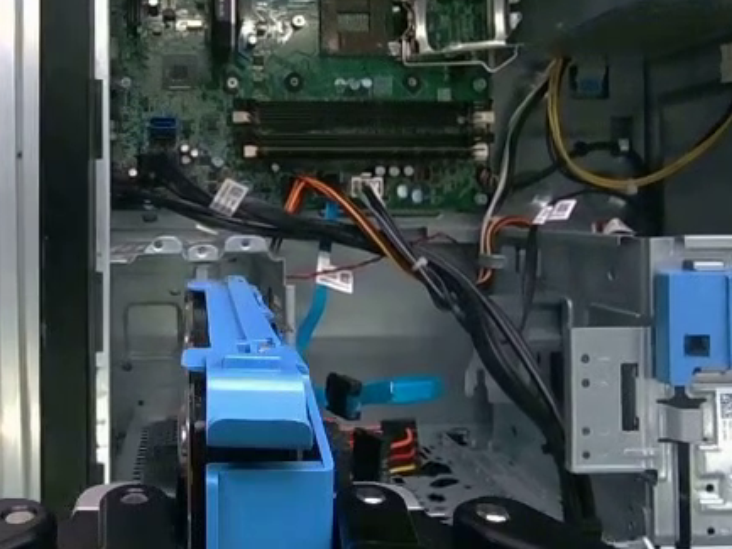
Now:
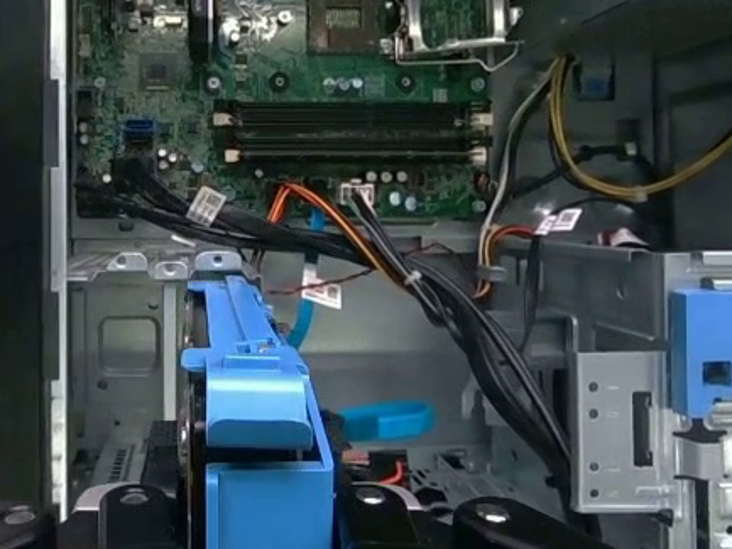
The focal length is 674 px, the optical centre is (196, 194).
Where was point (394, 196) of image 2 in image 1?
[402, 189]
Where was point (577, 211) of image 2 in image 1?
[572, 202]
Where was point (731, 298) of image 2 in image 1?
[710, 277]
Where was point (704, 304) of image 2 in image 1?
[685, 284]
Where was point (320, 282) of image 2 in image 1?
[333, 269]
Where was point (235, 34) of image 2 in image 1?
[253, 37]
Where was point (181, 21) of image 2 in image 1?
[202, 24]
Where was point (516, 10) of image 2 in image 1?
[515, 15]
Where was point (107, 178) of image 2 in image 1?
[133, 172]
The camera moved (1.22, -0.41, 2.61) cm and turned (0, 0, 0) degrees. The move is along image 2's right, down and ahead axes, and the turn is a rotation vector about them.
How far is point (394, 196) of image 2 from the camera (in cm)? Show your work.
Same point in image 1: (402, 189)
Lens distortion: small
Corrected for the turn = (402, 189) rotated by (0, 0, 0) degrees = (402, 189)
Parallax in x = 402 - 394 = 8 px, too small to triangulate
Depth by eye ≈ 38.8 cm
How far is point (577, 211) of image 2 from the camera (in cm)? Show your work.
Same point in image 1: (572, 202)
Lens distortion: small
Corrected for the turn = (572, 202) rotated by (0, 0, 0) degrees = (572, 202)
Parallax in y = 202 - 211 = -9 px, too small to triangulate
Depth by eye ≈ 31.8 cm
